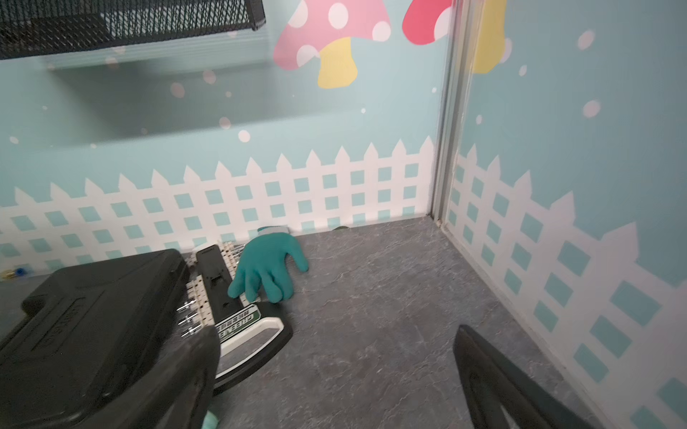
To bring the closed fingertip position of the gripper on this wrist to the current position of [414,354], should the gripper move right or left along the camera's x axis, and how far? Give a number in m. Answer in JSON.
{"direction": "right", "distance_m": 0.093}

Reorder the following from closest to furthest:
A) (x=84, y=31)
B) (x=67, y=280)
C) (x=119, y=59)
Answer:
(x=84, y=31), (x=67, y=280), (x=119, y=59)

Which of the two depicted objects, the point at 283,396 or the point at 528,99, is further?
the point at 528,99

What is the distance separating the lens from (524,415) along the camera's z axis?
0.062 meters

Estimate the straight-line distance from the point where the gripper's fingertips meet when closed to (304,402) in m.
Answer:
0.226

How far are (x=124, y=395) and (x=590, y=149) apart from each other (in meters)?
0.391

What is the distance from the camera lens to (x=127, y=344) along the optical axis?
0.272m

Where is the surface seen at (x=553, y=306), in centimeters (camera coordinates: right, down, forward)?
(28.4, 12.1, 31.6)

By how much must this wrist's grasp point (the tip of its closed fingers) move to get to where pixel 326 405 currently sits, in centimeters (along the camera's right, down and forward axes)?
(-1.3, 14.8, 16.4)

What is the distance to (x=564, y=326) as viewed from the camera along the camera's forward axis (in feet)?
1.000

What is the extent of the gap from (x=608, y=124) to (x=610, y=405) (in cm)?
28.1

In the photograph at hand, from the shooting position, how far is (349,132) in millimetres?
478

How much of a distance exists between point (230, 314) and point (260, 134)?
0.297 metres

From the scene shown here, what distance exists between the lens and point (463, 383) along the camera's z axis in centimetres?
9.0

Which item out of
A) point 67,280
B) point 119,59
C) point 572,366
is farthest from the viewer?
point 119,59

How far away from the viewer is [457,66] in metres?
0.430

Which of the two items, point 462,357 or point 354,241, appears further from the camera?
point 354,241

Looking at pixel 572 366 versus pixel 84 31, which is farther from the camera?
pixel 572 366

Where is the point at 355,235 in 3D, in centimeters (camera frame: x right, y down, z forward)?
(3.7, 5.3, 50.8)

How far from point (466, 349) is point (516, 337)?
29.7 centimetres

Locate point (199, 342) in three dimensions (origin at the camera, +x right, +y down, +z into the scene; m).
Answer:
(-0.049, 0.045, 0.085)

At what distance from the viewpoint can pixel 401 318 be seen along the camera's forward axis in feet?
1.103

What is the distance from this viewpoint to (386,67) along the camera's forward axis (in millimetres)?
437

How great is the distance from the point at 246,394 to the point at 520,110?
485mm

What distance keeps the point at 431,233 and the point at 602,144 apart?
280 millimetres

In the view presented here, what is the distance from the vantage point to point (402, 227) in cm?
51.8

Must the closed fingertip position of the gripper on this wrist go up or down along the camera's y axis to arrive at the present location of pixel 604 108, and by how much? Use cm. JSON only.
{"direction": "up", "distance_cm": 14.3}
